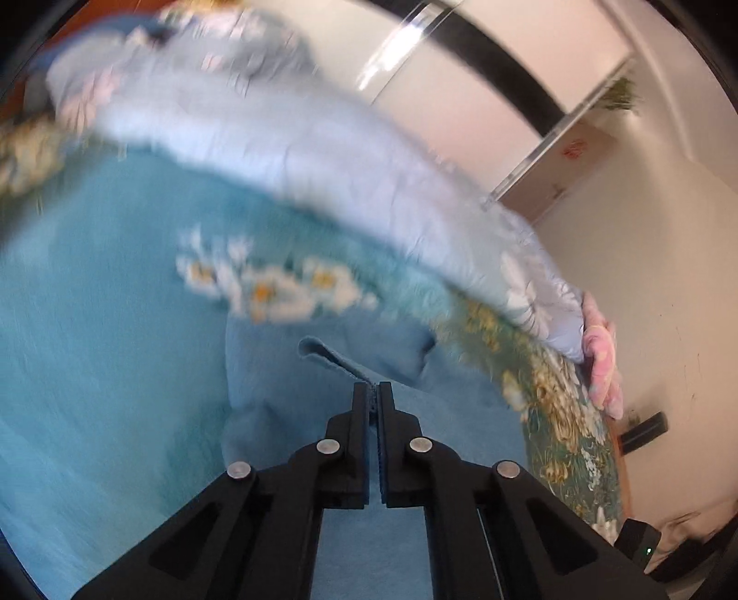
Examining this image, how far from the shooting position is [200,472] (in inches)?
5.76

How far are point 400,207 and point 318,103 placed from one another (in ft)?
1.776

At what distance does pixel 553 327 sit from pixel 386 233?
468 millimetres

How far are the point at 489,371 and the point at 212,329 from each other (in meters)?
0.370

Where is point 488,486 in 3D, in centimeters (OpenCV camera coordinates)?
(3.3, 4.6, 6.2)

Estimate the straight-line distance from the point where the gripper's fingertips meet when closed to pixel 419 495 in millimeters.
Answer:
69

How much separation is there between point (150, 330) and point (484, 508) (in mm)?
243

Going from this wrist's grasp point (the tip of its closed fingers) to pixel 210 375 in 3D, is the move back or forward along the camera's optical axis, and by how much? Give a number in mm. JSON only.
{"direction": "forward", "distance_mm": 62}

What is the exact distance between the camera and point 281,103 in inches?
17.60

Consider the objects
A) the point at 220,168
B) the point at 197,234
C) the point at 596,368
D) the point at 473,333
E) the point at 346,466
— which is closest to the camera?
the point at 346,466

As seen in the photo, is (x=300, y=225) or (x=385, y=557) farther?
(x=300, y=225)

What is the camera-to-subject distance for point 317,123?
482 millimetres

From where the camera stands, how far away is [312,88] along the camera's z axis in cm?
77.5

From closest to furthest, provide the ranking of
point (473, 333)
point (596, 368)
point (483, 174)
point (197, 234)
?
1. point (197, 234)
2. point (473, 333)
3. point (596, 368)
4. point (483, 174)

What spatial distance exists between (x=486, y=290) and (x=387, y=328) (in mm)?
252

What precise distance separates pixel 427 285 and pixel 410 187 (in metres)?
0.218

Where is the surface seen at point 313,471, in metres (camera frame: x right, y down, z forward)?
(-0.014, 0.040, 0.066)

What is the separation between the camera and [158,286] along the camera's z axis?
0.203 m

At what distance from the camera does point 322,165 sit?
14.44 inches

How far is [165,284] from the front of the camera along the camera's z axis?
0.685ft

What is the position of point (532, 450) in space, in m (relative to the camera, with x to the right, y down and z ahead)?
(0.250, 0.202, 0.345)

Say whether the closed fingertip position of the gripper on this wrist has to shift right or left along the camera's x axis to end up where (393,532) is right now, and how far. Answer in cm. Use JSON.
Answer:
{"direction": "right", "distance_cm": 2.1}

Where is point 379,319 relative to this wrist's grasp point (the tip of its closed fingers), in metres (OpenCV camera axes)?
(0.015, -0.033, 0.203)

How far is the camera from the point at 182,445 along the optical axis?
150 millimetres

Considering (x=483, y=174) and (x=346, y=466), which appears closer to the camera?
(x=346, y=466)

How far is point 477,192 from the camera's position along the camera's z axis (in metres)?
1.133

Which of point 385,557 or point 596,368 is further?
point 596,368
